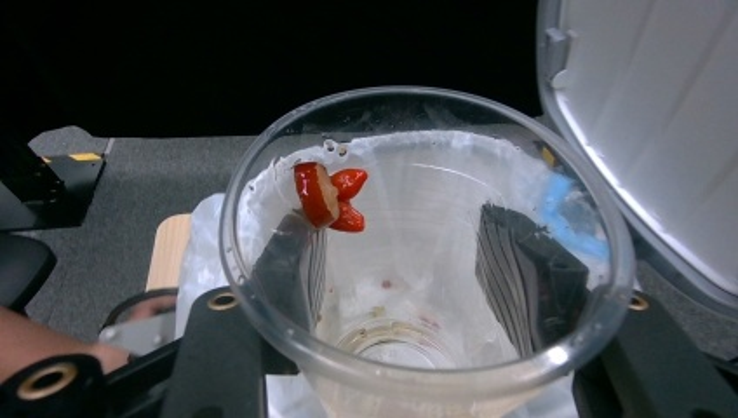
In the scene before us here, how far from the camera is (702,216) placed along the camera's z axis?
0.540 feet

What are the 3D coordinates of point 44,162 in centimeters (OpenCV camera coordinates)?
(-103.1, -14.6, 119.4)

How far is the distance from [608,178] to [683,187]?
4.2 centimetres

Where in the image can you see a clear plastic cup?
(418, 288)

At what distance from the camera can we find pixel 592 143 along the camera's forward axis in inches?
8.69

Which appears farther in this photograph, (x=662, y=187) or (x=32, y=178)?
(x=32, y=178)

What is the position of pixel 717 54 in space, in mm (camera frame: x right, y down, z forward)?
(134, -59, 145)

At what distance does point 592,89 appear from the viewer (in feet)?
0.695

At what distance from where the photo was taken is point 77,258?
110.8 centimetres

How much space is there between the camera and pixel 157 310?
0.275 m

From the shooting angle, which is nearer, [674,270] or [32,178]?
[674,270]

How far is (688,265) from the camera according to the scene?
0.174 meters

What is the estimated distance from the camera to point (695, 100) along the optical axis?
0.513 feet

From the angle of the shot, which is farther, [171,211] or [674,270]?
[171,211]

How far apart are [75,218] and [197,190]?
1.204 ft

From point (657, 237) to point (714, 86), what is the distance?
0.245ft

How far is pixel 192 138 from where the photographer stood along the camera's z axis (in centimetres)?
145.7

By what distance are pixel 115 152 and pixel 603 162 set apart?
1.597m
